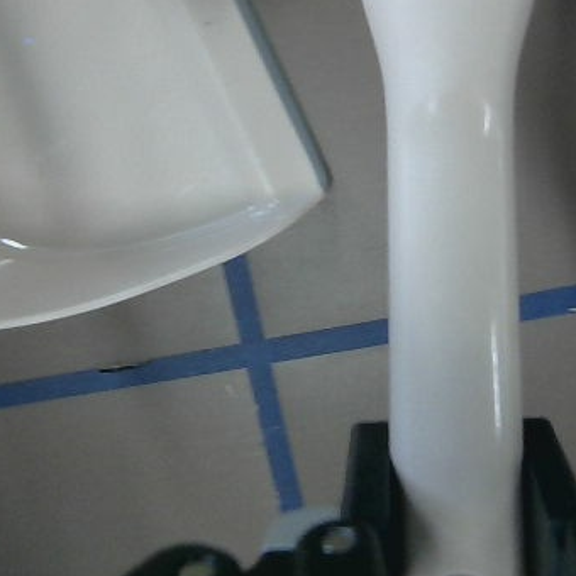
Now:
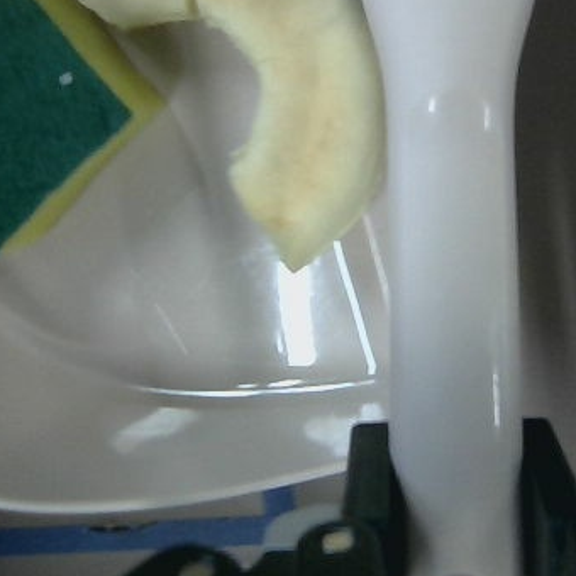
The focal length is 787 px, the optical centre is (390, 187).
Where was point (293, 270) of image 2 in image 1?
moved
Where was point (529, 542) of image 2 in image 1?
on the gripper
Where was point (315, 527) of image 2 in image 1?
on the gripper
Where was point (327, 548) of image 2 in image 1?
on the gripper
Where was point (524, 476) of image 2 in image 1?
on the gripper
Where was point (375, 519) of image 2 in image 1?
on the gripper
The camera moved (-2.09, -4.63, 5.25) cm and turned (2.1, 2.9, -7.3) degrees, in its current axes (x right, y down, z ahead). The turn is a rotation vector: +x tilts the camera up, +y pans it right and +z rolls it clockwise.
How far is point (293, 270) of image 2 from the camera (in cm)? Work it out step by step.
Match in image 1: it moved, so can't triangulate
Depth: about 21.3 cm
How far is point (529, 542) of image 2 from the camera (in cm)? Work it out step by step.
Match in image 1: it moves with the camera, so can't triangulate
Depth: about 14.1 cm
